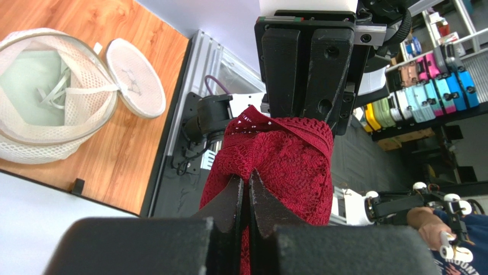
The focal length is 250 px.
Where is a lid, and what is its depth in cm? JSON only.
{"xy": [132, 71], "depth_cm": 49.0}
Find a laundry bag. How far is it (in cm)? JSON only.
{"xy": [61, 86], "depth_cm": 36.9}
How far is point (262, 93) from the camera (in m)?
0.50
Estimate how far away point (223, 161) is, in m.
0.13
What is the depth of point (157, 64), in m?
0.58
